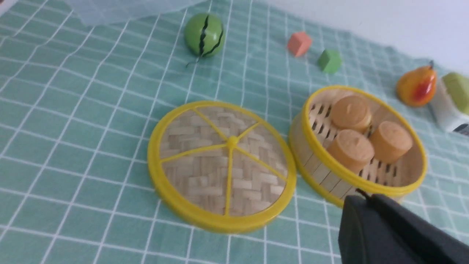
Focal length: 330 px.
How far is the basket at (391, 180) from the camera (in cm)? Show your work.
True size ≈ 19.3 cm
Opposite edges: (302, 108), (408, 193)
Apparent size = √((408 − 302)² + (193 − 108)²) = 136 px
Distance = focal length × true size ÷ apparent size = 330 × 19.3 ÷ 136 = 46.8 cm
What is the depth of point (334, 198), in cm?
49.3
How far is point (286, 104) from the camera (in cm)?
62.6
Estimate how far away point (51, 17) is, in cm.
59.3
